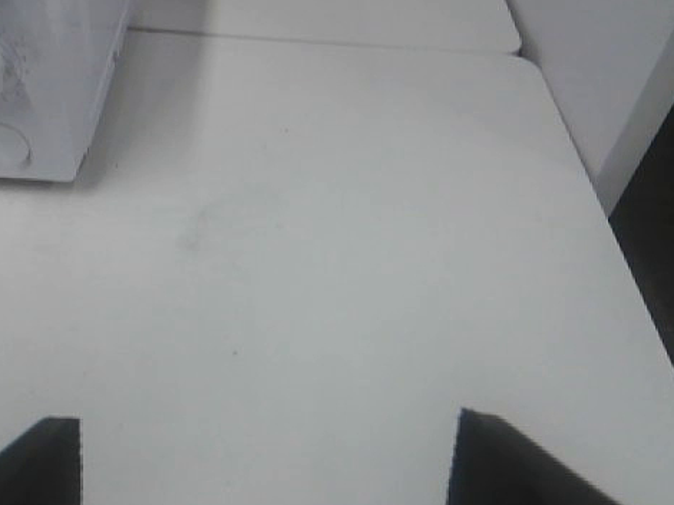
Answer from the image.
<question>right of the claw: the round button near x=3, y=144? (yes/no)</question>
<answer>no</answer>
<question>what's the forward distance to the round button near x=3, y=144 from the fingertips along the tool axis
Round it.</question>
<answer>40 centimeters</answer>
